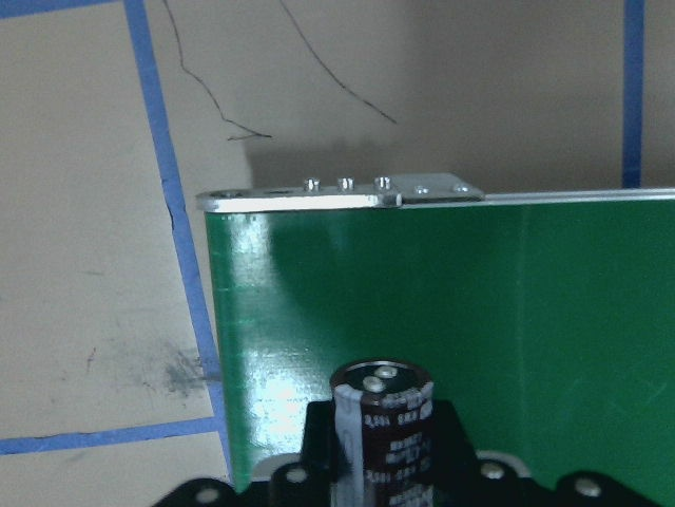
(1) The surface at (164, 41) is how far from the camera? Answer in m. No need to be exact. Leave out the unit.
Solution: 0.24
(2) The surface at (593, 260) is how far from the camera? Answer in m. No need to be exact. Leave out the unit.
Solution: 0.20
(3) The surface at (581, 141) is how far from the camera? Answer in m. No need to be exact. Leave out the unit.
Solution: 0.25
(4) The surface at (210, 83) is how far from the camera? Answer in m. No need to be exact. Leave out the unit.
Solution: 0.25
